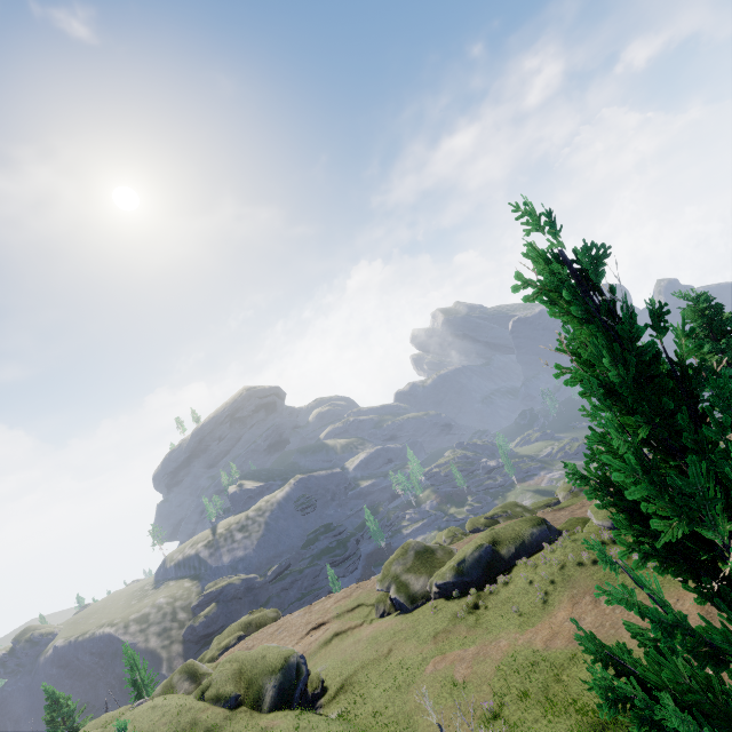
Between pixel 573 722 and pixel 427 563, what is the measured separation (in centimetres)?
2386

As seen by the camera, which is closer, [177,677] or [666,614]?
[666,614]

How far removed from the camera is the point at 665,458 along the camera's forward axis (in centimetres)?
301

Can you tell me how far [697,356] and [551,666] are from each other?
22.7m

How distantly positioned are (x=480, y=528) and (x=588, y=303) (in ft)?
206

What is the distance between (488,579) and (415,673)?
1001 centimetres

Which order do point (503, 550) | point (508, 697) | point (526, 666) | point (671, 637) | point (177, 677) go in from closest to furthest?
point (671, 637) → point (508, 697) → point (526, 666) → point (503, 550) → point (177, 677)

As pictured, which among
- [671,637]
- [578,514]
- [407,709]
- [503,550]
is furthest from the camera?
[578,514]

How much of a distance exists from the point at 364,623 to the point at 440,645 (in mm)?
16014

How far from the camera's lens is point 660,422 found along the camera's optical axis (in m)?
2.91

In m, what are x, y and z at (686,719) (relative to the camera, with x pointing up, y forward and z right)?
(-2.20, 2.28, 2.00)

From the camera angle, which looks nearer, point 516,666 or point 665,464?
point 665,464

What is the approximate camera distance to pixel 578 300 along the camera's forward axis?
307cm

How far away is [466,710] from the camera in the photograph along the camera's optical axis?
20266 millimetres

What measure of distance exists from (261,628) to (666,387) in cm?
7196

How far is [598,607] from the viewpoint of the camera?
22047 mm

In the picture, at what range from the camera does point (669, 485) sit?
2.63m

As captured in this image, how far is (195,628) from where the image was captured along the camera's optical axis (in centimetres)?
7981

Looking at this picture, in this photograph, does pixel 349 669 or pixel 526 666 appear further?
pixel 349 669

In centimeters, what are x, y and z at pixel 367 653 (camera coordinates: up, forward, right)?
(-2616, 3328, 16)

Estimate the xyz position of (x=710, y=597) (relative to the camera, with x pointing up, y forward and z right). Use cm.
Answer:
(-185, 293, 276)

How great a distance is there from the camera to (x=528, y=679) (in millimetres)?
19906

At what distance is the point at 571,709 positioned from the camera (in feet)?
55.4
